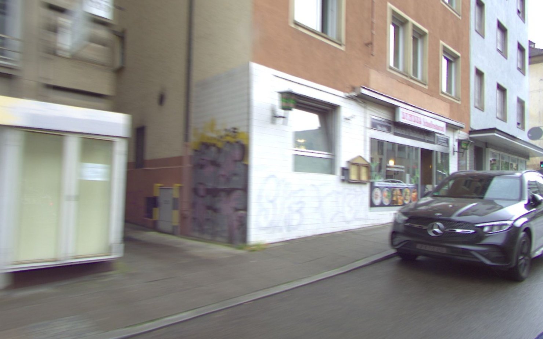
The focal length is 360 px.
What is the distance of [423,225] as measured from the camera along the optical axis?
6.09 m

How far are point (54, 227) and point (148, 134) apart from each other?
594 cm

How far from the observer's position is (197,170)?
838 cm

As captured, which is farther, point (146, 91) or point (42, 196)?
point (146, 91)

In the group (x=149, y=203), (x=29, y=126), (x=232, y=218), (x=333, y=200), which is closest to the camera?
(x=29, y=126)

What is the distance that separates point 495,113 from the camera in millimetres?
18548

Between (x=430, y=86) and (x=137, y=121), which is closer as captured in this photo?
(x=137, y=121)

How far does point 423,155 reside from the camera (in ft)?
45.5

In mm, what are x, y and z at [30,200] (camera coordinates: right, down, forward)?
(-3044, 380, 4325)

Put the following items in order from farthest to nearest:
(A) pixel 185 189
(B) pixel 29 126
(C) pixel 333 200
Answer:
(C) pixel 333 200
(A) pixel 185 189
(B) pixel 29 126

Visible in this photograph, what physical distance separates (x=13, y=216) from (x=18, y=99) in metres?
1.38

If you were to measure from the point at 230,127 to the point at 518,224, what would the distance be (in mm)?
5078

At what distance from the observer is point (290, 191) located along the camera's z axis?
7992mm

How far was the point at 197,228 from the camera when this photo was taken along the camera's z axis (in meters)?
8.34

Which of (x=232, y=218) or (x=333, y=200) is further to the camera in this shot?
(x=333, y=200)

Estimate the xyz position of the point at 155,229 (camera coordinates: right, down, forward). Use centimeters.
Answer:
(-303, 151, 929)

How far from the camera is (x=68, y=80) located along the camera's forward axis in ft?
15.4

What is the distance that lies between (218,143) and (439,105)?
31.2ft

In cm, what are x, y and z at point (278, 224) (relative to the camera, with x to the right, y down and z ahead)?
(14, 111, 769)

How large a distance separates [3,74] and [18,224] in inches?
70.4

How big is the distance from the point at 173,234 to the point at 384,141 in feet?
22.4

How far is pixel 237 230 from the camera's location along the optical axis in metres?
7.31

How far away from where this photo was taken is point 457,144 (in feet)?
49.1
